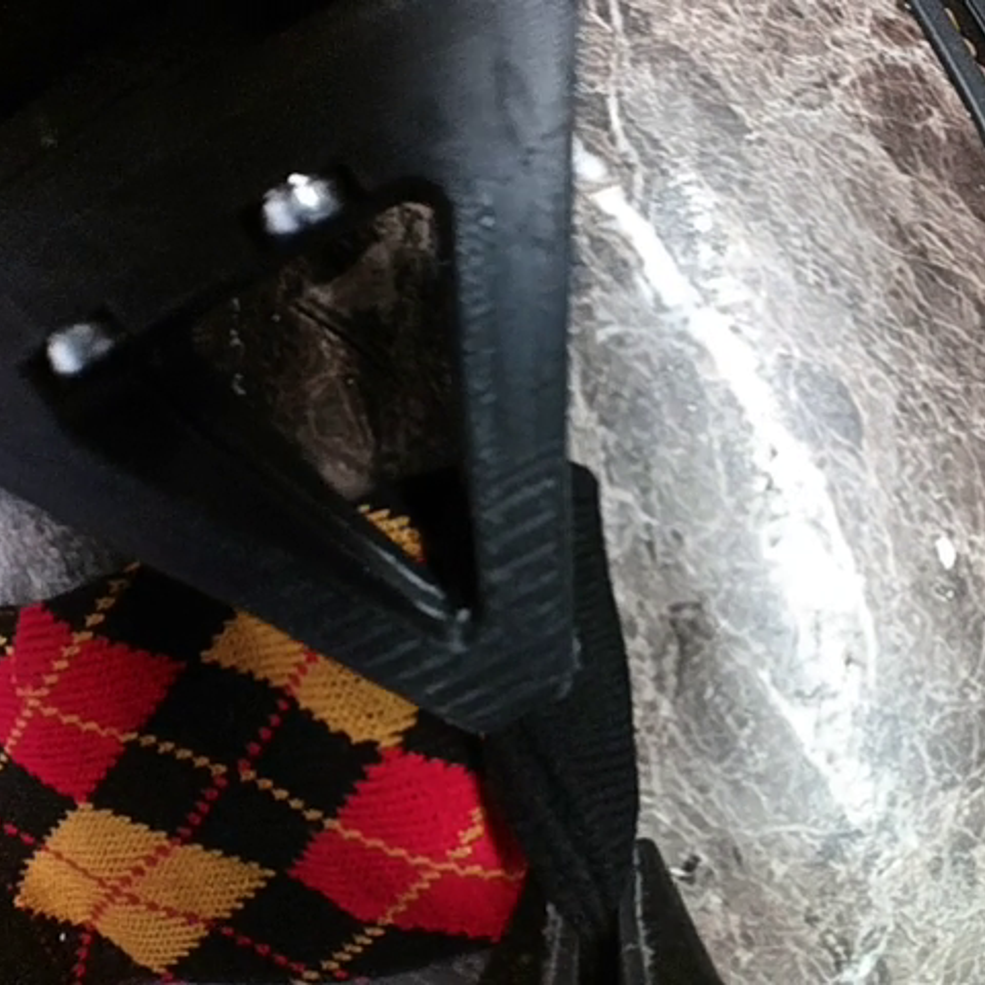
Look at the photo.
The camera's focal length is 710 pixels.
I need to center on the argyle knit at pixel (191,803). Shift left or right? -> left
